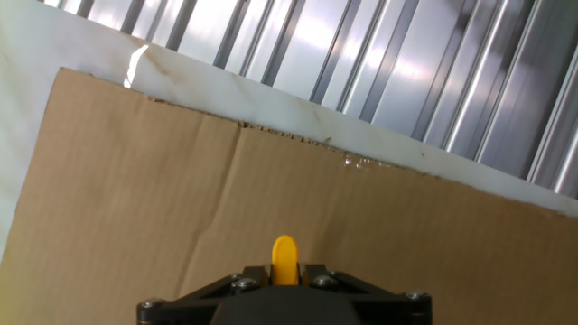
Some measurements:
Operator: dist the point at 233,112 to the point at 272,168? Measure in m. No need to be exact. Format: JSON
Robot: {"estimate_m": 0.05}
Operator: How far into the scene is the point at 233,112, counting from the camera? Measure in m. No need to be exact. Format: JSON
Robot: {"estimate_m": 0.31}
Operator: Please tell me the depth of the point at 404,84 as seen from the camera. Measure in m. No need to be exact. Format: JSON
Robot: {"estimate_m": 0.30}
Operator: how far away is the point at 414,141 from the camera in this shot
Measure in m. No need to be exact. Format: JSON
Robot: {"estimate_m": 0.30}
Operator: the depth at the point at 361,29? Measure in m. No need to be exact. Format: JSON
Robot: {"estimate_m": 0.31}
Operator: From where this photo was taken, how far away is the point at 272,168? Measure in m. No need to be exact. Format: JSON
Robot: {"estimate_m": 0.30}
Operator: How far apart, point to point, are the point at 460,63 and the point at 324,164? Measure in m. No need to be exact. Format: JSON
Robot: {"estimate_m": 0.12}
